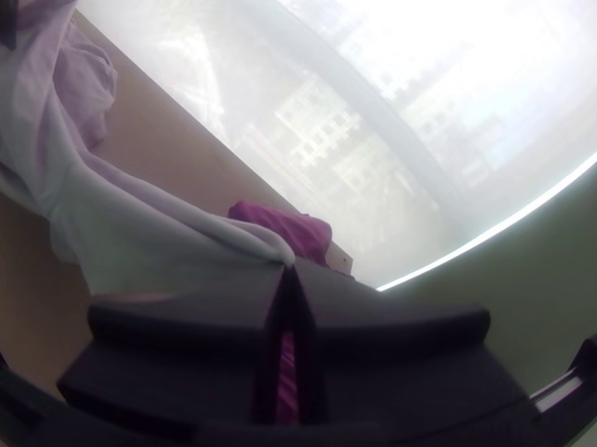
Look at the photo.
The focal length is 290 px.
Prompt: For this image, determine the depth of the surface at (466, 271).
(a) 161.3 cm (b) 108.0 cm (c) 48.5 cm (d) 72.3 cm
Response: (d)

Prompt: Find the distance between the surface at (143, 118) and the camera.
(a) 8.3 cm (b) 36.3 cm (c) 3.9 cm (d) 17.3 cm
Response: (b)

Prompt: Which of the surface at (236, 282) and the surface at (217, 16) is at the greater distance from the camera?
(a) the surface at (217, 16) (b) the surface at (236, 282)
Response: (a)

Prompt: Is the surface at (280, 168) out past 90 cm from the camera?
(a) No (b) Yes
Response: (a)

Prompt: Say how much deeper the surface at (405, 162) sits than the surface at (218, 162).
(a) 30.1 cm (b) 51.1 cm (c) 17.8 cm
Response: (c)

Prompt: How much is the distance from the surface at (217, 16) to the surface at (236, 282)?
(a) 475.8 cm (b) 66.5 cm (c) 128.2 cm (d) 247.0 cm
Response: (b)

